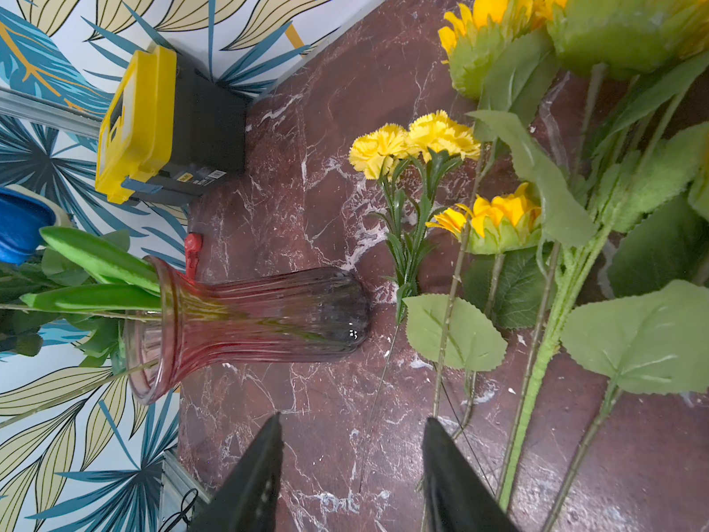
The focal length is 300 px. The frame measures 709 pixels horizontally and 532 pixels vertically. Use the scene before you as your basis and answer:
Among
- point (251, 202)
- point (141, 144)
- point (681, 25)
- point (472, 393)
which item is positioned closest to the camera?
point (681, 25)

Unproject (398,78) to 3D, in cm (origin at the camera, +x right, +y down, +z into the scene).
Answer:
(5.1, -20.2, 34.4)

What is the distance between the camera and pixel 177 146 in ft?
1.53

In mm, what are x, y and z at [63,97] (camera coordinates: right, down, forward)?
(-605, -327, 603)

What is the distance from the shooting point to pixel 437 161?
0.892ft

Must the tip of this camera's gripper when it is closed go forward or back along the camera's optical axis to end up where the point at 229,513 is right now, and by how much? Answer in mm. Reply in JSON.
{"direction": "back", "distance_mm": 35}

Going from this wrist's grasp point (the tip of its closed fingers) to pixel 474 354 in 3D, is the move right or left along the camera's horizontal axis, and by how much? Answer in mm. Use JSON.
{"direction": "right", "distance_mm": 101}

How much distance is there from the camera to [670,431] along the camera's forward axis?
0.634 ft

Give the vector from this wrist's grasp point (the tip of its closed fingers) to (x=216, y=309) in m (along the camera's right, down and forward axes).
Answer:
(-0.102, -0.019, 0.126)

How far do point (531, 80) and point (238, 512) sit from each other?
0.868ft

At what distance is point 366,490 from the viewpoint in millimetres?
343

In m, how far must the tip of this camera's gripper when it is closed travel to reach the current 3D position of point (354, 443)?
0.30

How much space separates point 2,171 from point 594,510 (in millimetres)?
1001

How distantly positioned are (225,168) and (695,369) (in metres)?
0.61

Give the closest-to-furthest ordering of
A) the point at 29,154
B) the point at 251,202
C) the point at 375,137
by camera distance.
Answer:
the point at 375,137
the point at 251,202
the point at 29,154

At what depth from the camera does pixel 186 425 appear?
0.69 metres

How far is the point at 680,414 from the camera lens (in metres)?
0.19

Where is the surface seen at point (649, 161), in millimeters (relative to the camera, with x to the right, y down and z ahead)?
(180, -60, 185)

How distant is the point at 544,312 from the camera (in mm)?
220

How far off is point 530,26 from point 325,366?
1.229 ft

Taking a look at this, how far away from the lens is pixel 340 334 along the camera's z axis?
31.9 cm

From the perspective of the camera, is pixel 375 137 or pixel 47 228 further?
pixel 375 137

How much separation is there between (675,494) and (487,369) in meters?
0.12

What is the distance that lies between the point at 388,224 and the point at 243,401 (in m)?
0.41

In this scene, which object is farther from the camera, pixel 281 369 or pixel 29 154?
pixel 29 154

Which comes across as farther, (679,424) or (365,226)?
(365,226)

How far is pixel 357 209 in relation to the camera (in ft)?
1.23
